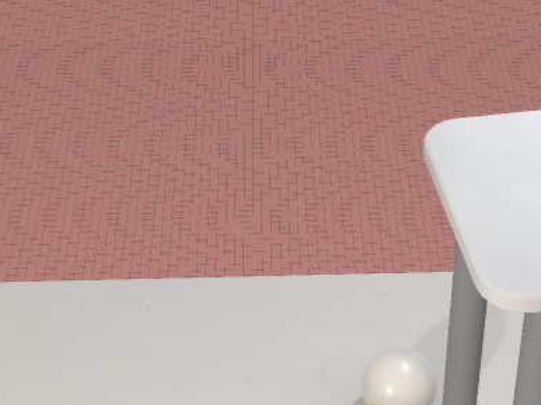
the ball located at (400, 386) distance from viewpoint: 28.0 inches
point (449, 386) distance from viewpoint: 24.6 inches
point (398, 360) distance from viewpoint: 28.2 inches
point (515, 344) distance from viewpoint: 30.8 inches
